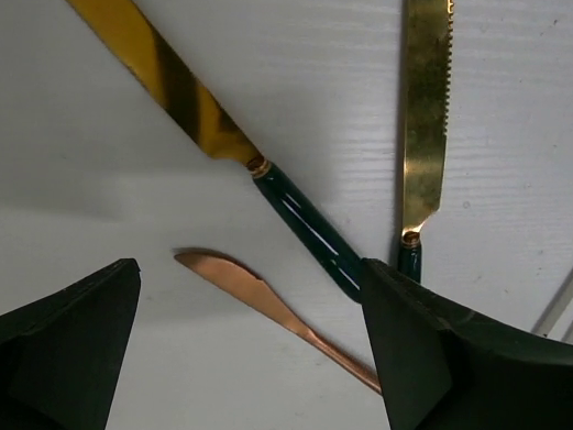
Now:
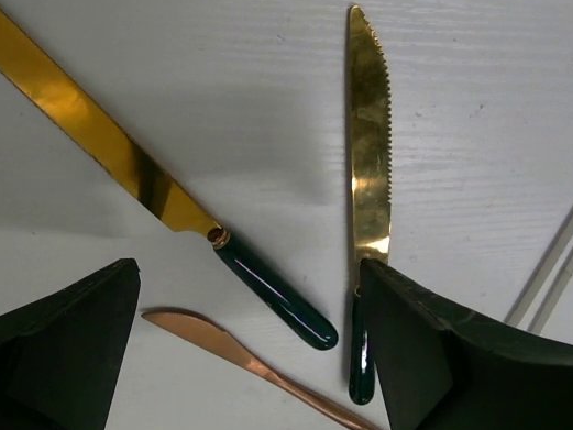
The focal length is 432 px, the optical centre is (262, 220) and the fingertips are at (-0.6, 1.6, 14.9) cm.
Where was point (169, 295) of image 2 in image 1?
[204, 234]
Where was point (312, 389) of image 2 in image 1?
[350, 353]
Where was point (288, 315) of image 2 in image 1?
[330, 263]
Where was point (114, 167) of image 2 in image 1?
[149, 78]
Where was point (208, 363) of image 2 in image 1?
[242, 314]
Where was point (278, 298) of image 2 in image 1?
[321, 241]
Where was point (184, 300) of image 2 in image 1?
[218, 241]
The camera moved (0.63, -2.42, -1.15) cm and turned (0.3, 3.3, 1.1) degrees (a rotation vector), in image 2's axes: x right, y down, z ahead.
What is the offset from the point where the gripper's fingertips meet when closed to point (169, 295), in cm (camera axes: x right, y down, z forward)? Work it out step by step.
Same point in image 1: (204, 234)
Lens distortion: small
Corrected for the turn = (204, 234) rotated by (-0.3, -3.3, -1.1) degrees = (179, 238)
Parallax in y = 238 - 295 = -57 px
Pixels from centre = 238 - 220 = 18 px
Depth = (focal length * move down - pixels from centre * move ahead) / parallax = (432 * (-2.42) - 18 * (-1.15)) / (-57) = (-1045.44 - (-20.7)) / (-57) = -1024.74 / (-57) = 18.0 cm
Right of the camera = (x - centre x) * depth / focal length = (169 - 262) * 18.0 / 432 = -3.9 cm
Down from the camera = (y - centre y) * depth / focal length = (295 - 220) * 18.0 / 432 = 3.1 cm
From the fingertips = (right, down, depth) - fingertips = (-3.9, 3.1, 18.0) - (-0.6, 1.6, 14.9) = (-3.3, 1.5, 3.1) cm
Between the fingers? no
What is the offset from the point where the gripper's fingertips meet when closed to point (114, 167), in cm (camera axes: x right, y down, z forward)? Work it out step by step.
Same point in image 1: (149, 78)
Lens distortion: small
Corrected for the turn = (149, 78) rotated by (-0.3, -3.3, -1.1) degrees = (119, 81)
Parallax in y = 81 - 167 = -86 px
Pixels from centre = 81 - 220 = -139 px
Depth = (focal length * move down - pixels from centre * move ahead) / parallax = (432 * (-2.42) - (-139) * (-1.15)) / (-86) = (-1045.44 - 159.85) / (-86) = -1205.29 / (-86) = 14.0 cm
Right of the camera = (x - centre x) * depth / focal length = (114 - 262) * 14.0 / 432 = -4.8 cm
Down from the camera = (y - centre y) * depth / focal length = (167 - 220) * 14.0 / 432 = -1.7 cm
From the fingertips = (right, down, depth) - fingertips = (-4.8, -1.7, 14.0) - (-0.6, 1.6, 14.9) = (-4.2, -3.3, -0.9) cm
Between the fingers? no
